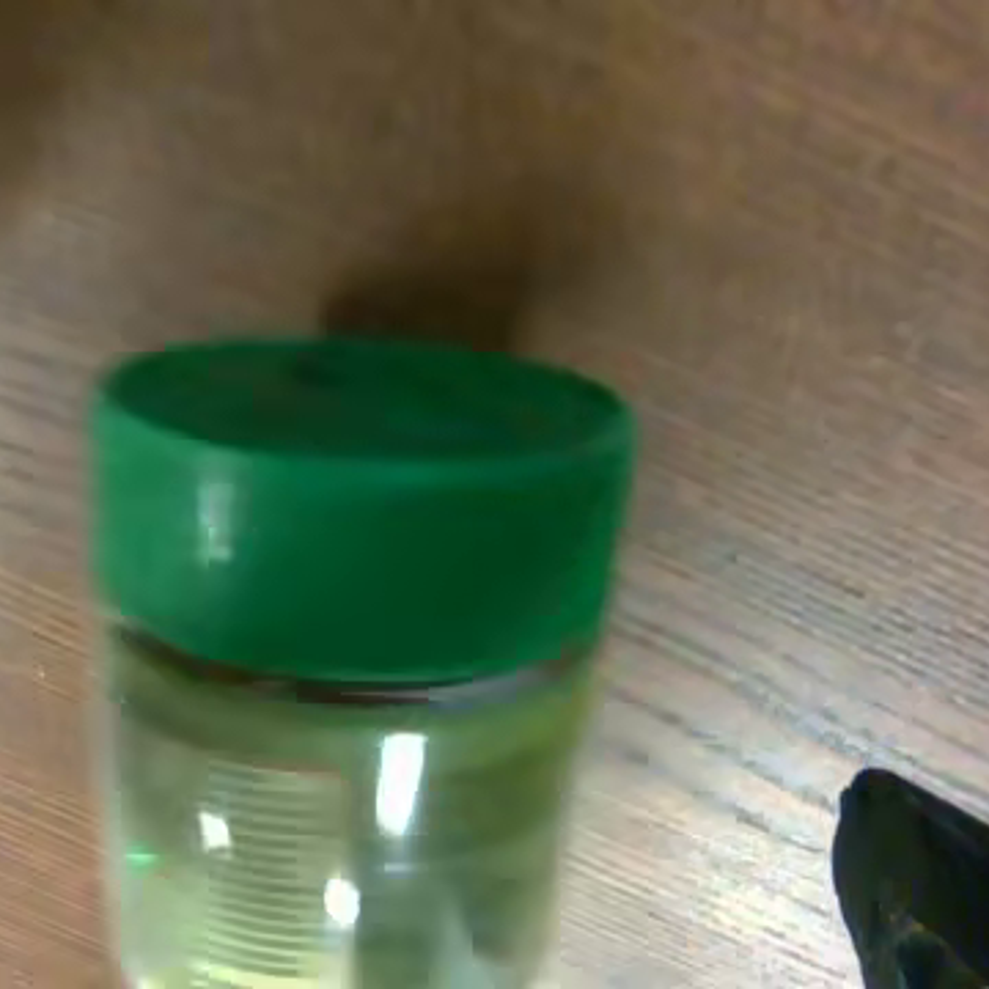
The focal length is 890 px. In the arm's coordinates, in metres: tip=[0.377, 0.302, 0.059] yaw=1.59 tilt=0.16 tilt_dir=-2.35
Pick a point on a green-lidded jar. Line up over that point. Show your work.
Green-lidded jar: pixel (364, 490)
Going straight down, the gripper lands at: (378, 799)
Offset right in the image ≈ -0.001 m
Offset up in the image ≈ 0.035 m
Image right, in the arm's axes = (cos(yaw), sin(yaw)) = (cos(1.59), sin(1.59)) = (-0.019, 1.000)
Image up, in the arm's axes = (-sin(yaw), cos(yaw)) = (-1.000, -0.019)
Move = offset right × image right + offset up × image up = -0.001 × (-0.019, 1.000) + 0.035 × (-1.000, -0.019) = (-0.035, -0.002) m
New position = tip + move = (0.377, 0.302) + (-0.035, -0.002) = (0.342, 0.300) m
Length of the move = √((-0.035)² + (-0.002)²) = 0.035 m
Lined up before moving (within 0.02 m)? 0.035 ≥ 0.02, so no
